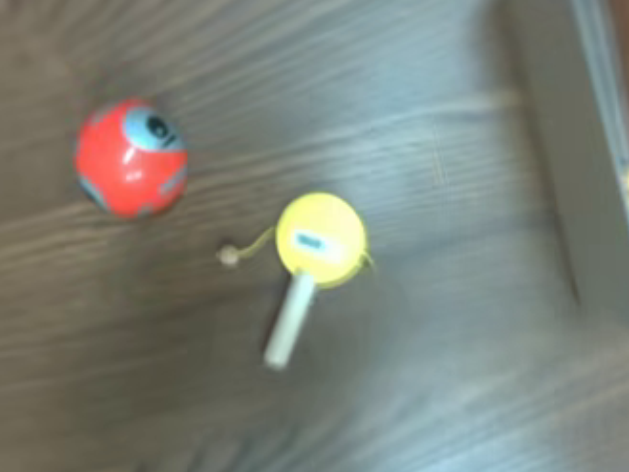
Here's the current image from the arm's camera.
10 cm wide hole, the ball at (129, 150) pass or not
Answer yes or no. -> Yes.
Estimate depth: the ball at (129, 150). Give it in centimetres. A rough figure will do. Tell me briefly. -> Close to 30 cm.
